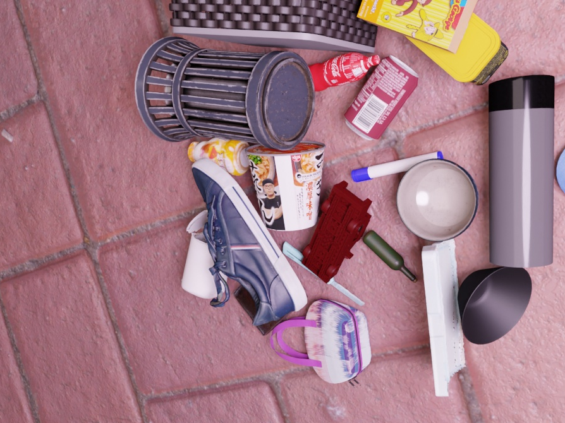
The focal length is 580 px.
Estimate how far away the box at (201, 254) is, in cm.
100.6
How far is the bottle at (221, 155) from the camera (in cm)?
97.6
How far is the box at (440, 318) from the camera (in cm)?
80.9
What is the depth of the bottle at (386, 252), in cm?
89.0
